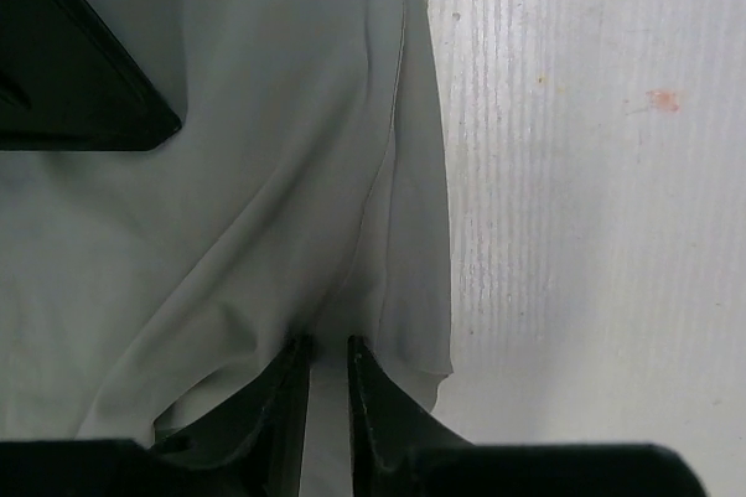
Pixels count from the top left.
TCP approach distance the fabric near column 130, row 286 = 11 millimetres.
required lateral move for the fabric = Left.
